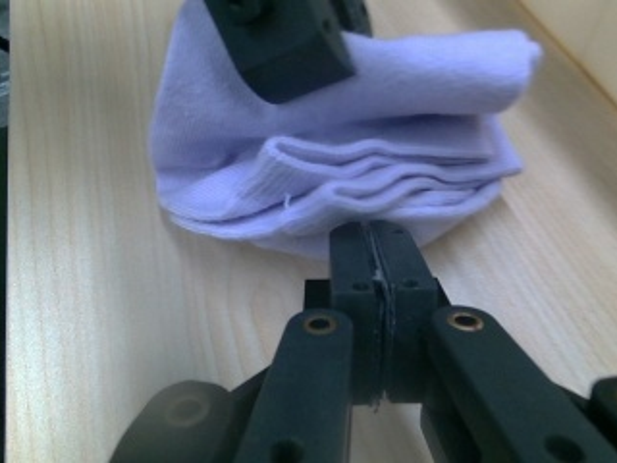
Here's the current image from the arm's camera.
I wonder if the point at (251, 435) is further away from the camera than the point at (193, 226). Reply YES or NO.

NO

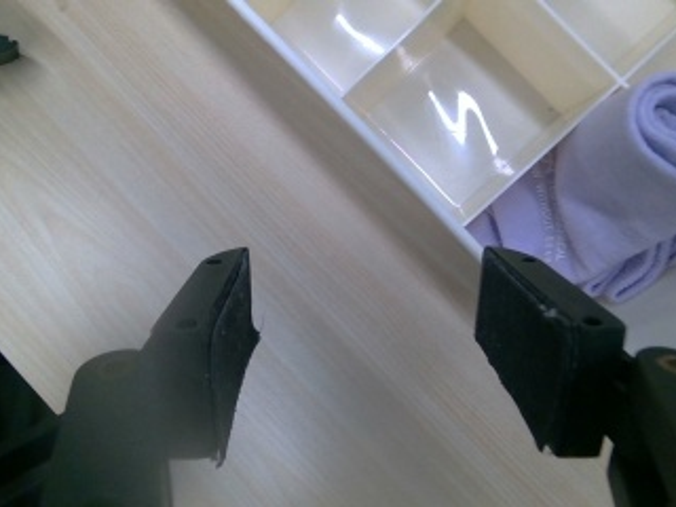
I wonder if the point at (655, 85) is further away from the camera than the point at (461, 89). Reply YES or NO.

NO

